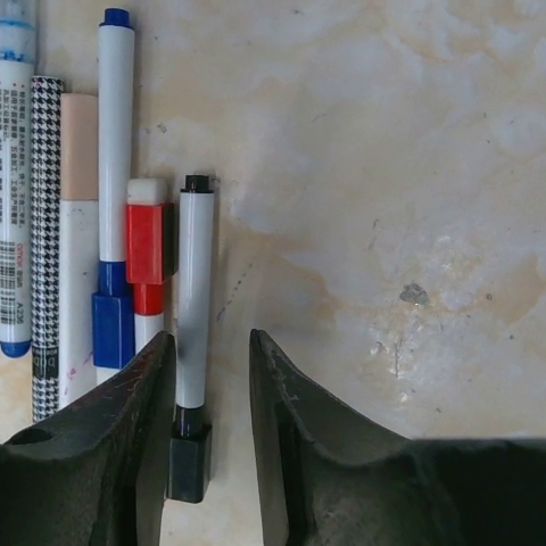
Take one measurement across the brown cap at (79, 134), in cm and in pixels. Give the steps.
Actual size ≈ 3.0 cm
Edge pixels: (79, 94), (79, 199)
Size in pixels = 199 - 94 = 105 px
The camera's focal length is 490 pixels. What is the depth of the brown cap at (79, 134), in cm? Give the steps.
Distance = focal length · actual size / size in pixels = 490 · 3.0 / 105 = 14.0 cm
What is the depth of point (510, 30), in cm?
12.6
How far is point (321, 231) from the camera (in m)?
0.145
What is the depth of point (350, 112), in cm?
13.7
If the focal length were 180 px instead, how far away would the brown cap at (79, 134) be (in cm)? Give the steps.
Distance = focal length · actual size / size in pixels = 180 · 3.0 / 105 = 5.1 cm
